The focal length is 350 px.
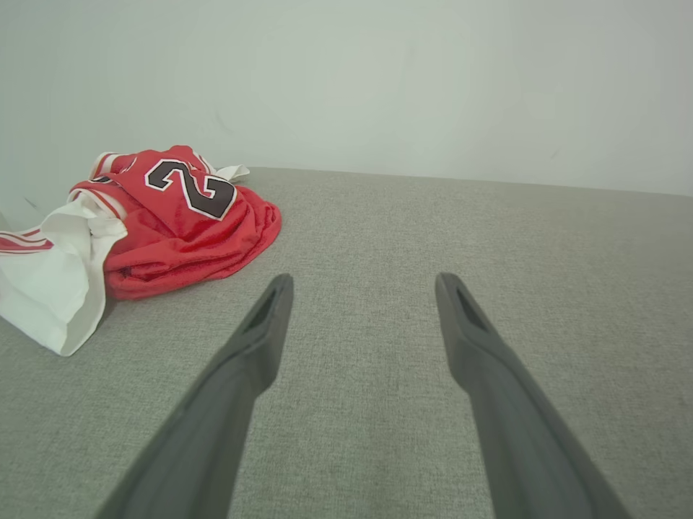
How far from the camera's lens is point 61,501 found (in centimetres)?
17.2

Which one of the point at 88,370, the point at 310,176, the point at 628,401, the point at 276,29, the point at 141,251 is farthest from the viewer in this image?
the point at 276,29

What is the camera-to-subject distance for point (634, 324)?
24.0 centimetres

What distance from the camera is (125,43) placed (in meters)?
0.580

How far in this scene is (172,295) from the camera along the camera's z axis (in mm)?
277

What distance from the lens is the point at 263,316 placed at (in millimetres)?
90

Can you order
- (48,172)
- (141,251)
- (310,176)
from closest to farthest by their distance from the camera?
1. (141,251)
2. (310,176)
3. (48,172)

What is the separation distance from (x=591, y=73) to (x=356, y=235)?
49.4 cm

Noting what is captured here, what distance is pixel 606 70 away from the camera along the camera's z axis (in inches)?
20.49

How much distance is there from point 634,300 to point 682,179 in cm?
53.2

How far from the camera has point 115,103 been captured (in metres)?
0.631

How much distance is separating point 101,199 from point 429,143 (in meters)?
0.494

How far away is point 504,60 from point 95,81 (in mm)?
682

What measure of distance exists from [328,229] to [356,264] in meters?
0.062

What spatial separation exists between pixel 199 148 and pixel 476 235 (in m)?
0.544

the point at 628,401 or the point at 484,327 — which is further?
the point at 628,401

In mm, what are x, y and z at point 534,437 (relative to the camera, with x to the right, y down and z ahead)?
(33, 31, 57)

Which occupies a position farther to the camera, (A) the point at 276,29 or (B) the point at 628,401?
(A) the point at 276,29

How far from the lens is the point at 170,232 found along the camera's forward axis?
313mm

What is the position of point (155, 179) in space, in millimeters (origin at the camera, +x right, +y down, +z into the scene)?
(-170, -72, 318)

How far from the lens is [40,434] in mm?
198

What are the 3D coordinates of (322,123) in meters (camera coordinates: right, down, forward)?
(-0.041, -0.235, 0.613)

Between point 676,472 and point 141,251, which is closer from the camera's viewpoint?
point 676,472
